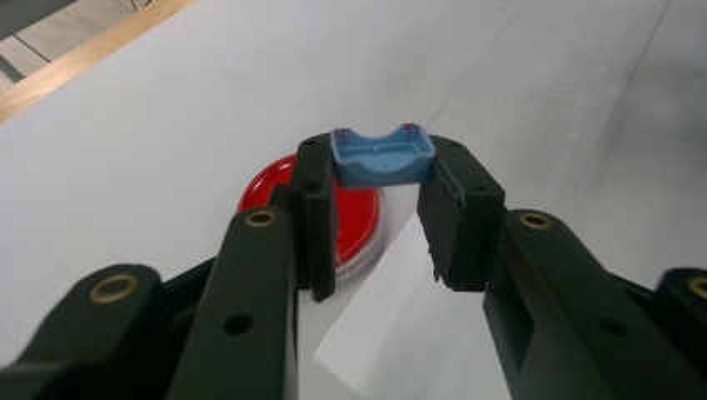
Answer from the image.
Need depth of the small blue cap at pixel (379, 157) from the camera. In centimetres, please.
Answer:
8.5
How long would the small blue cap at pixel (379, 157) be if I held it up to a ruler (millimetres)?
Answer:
23
